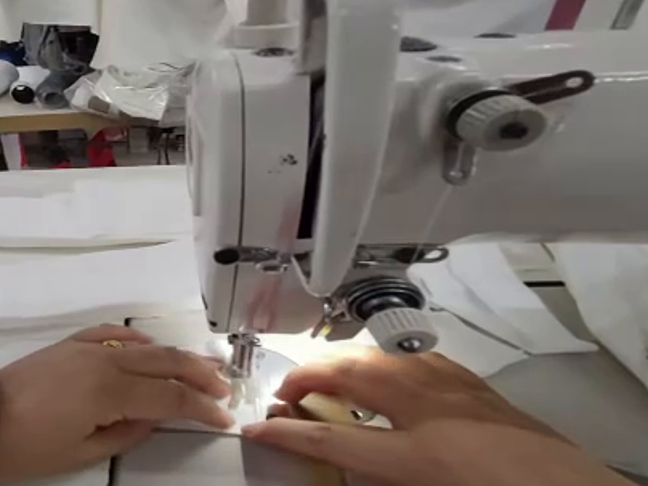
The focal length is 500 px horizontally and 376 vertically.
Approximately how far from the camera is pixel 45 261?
12.17 inches

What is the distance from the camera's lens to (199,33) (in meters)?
0.777

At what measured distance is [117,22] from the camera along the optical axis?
734 mm

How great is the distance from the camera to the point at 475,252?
420mm

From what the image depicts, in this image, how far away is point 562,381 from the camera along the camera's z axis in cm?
32.3

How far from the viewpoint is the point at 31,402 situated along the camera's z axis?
185mm

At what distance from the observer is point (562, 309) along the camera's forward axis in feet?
1.230

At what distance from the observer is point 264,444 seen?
243mm

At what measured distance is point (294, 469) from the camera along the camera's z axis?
0.786ft
